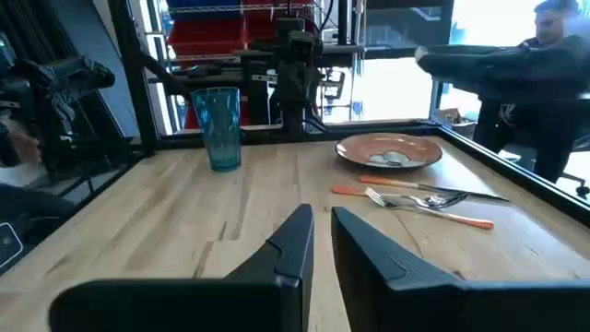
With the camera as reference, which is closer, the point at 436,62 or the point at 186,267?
the point at 186,267

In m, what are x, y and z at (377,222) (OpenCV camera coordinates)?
(0.113, 0.076, 0.409)

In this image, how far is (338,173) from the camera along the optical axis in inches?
22.21

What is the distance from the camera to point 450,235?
37.8 centimetres

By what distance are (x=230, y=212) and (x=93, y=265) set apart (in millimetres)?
179

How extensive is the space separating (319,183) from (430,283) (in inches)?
18.83

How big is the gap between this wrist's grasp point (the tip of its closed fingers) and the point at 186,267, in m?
0.283

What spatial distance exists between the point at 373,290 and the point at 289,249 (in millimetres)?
21

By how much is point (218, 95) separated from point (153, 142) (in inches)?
10.96

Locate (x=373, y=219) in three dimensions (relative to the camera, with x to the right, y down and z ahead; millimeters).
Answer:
(110, 73, 419)

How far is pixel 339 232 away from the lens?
90 mm

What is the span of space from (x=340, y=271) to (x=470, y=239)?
1.152ft

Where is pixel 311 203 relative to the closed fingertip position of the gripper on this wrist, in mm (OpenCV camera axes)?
(14, 38, 359)

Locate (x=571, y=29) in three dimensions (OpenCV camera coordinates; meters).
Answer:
(0.981, -0.491, 1.055)

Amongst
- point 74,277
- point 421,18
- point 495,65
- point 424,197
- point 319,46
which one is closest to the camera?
point 74,277

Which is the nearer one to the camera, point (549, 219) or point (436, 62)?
point (549, 219)

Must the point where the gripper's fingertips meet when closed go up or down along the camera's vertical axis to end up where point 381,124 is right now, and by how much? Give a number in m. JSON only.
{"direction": "up", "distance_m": 0.136}

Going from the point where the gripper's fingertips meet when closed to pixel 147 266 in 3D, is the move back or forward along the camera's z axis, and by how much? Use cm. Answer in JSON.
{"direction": "forward", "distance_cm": 23.3}

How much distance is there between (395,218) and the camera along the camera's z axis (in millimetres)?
420

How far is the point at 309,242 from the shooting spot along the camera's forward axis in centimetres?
7.7

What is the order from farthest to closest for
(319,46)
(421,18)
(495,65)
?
(421,18) > (495,65) > (319,46)

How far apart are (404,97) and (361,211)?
3149 mm

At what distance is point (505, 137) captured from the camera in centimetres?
120.1

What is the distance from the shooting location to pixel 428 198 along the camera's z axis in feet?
1.516

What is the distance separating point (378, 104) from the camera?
131.38 inches

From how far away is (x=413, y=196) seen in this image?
1.530ft

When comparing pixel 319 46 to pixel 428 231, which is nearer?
pixel 428 231
